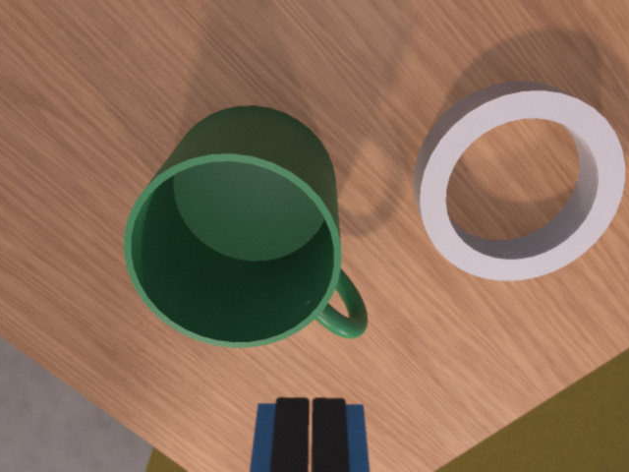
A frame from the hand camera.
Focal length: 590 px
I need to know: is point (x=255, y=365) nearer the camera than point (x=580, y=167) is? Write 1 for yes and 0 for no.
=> 0
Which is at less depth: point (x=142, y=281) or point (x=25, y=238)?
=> Point (x=142, y=281) is nearer the lens.
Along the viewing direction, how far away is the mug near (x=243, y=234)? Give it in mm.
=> 330 mm, roughly.
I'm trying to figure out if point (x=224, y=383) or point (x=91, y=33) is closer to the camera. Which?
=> Closer: point (x=91, y=33)
